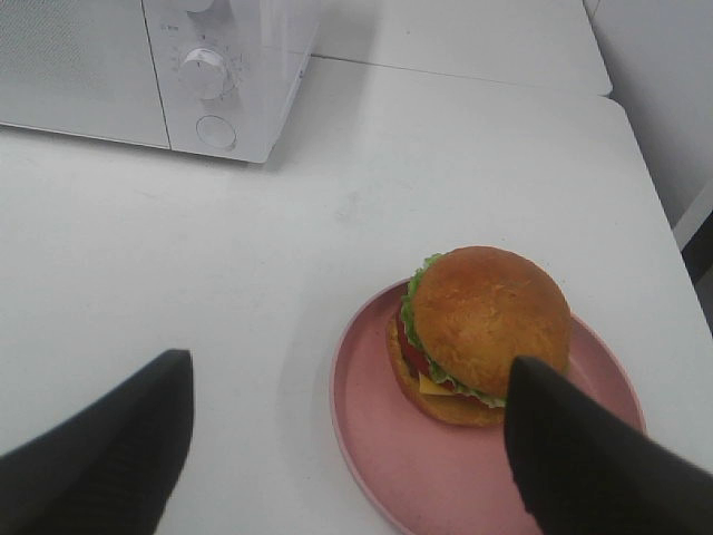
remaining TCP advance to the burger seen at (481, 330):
18cm
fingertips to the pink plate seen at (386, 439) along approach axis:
19cm
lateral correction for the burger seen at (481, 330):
8cm to the right
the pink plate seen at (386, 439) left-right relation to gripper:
right
